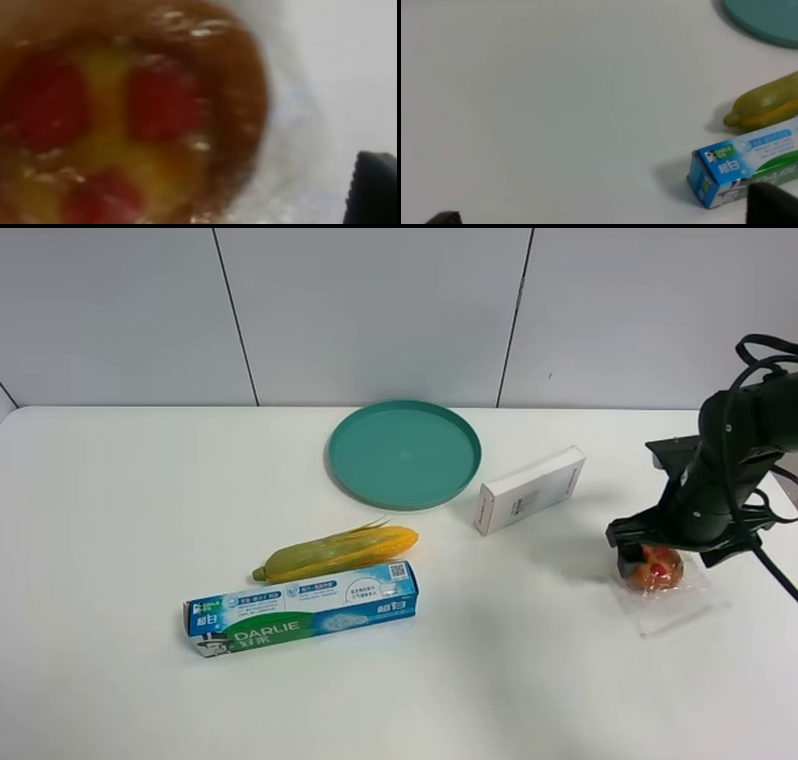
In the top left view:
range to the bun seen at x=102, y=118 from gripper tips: 19 mm
